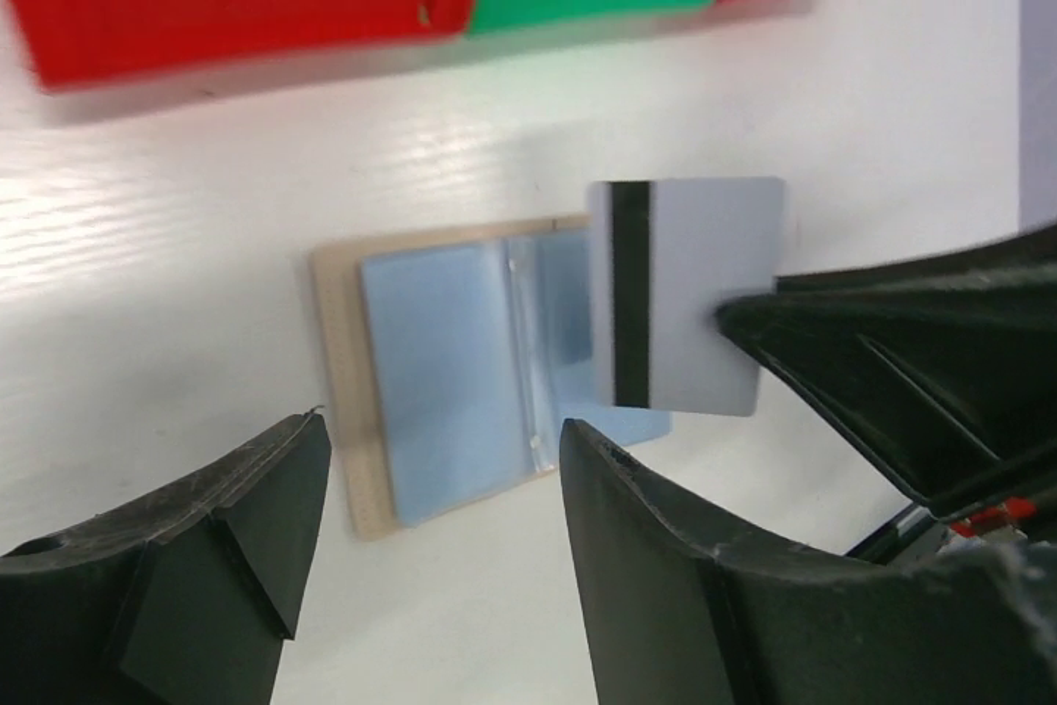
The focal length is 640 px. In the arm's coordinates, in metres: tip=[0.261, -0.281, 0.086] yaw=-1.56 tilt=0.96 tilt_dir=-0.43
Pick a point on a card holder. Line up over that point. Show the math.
Card holder: pixel (476, 304)
Going straight down, the gripper lands at: (331, 398)
Offset right in the picture ~ 0.055 m
Offset up in the picture ~ 0.032 m
Picture right, in the arm's axes = (cos(yaw), sin(yaw)) = (cos(-1.56), sin(-1.56)) = (0.011, -1.000)
Picture up, in the arm's axes = (-sin(yaw), cos(yaw)) = (1.000, 0.011)
Move = offset right * picture right + offset up * picture up = 0.055 * (0.011, -1.000) + 0.032 * (1.000, 0.011) = (0.033, -0.055) m
Target = tip + move = (0.261, -0.281) + (0.033, -0.055) = (0.294, -0.336) m
Length of the move = sqrt(0.033**2 + (-0.055)**2) = 0.064 m
Lined up to begin with (within 0.02 m)? 0.064 >= 0.02, so no
